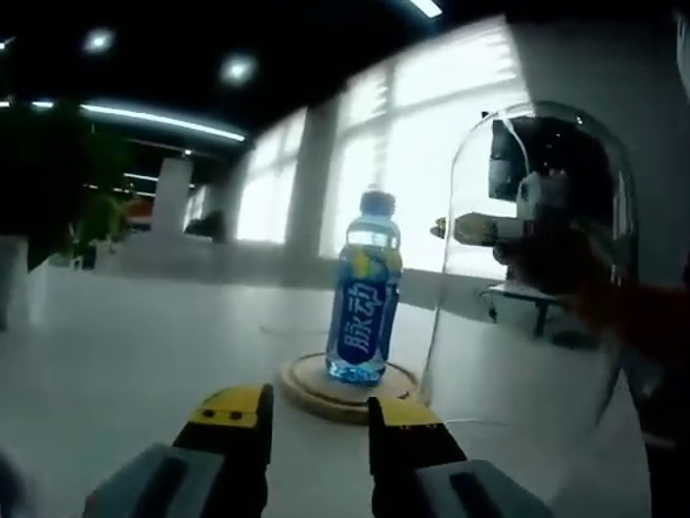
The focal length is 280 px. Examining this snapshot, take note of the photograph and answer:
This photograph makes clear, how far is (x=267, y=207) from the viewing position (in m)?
3.34

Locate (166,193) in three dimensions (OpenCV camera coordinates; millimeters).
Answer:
(-3269, -1240, 4266)

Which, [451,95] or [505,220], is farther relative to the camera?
[451,95]

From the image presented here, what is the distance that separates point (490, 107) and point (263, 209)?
285.7cm

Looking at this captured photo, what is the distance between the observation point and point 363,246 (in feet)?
0.94

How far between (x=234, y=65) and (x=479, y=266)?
304.4 cm

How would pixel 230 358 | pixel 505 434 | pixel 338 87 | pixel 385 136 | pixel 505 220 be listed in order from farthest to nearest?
pixel 338 87 > pixel 385 136 > pixel 230 358 > pixel 505 220 > pixel 505 434

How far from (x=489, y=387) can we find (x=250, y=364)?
33.6 centimetres

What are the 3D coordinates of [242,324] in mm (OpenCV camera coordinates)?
(-205, 130, 521)

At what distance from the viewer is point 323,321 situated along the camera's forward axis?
2.185 feet

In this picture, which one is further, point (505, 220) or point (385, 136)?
point (385, 136)

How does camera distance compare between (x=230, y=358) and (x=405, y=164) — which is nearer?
(x=230, y=358)

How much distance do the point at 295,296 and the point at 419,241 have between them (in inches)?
38.06

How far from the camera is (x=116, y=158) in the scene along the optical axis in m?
0.24

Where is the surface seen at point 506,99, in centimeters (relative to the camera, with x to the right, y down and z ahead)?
(97.8, -96.3, 125.8)

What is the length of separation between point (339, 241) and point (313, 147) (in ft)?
3.98

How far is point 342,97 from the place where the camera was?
2.56m

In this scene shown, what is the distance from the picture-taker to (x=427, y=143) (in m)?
1.71

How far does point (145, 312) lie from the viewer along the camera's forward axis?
0.45m

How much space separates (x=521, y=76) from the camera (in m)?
1.16

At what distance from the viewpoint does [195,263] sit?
0.98 metres

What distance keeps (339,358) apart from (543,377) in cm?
36.9

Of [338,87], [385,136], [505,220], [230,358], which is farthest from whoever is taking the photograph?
[338,87]
